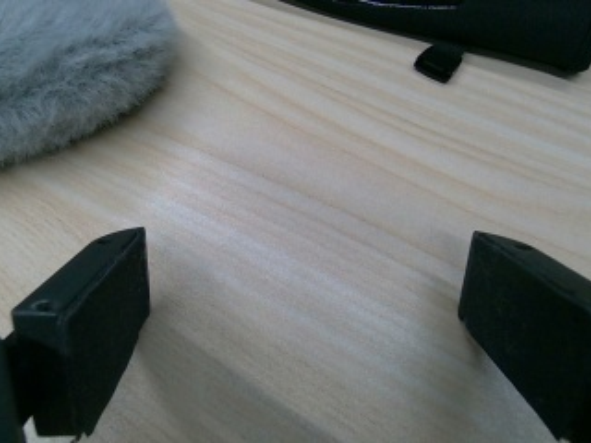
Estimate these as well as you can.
### Identify the one closer to the camera: the spot at pixel (499,377) or the spot at pixel (259,174).
the spot at pixel (499,377)

### What's the depth of the spot at pixel (231,287) in this frame in centimeters?
roughly 10.8 cm

### Camera-to-spot at pixel (34,78) range in centimeters?
roughly 10.8 cm

### Now find how far the spot at pixel (261,379) is from the spot at pixel (231,287). Measure in centimeters.
roughly 2.5 cm

### Range to the spot at pixel (407,270) in centimeters?
roughly 11.4 cm

### How far off is the spot at pixel (261,379) from whoever took this picture in centimeters?
roughly 9.8 cm

### How far into the scene is the spot at pixel (71,76), counting from the camera in centimeters?
roughly 11.3 cm

### Based on this photo, what's the distance between the spot at pixel (71,76) and the spot at pixel (34,78) in centimeters?
roughly 1.0 cm

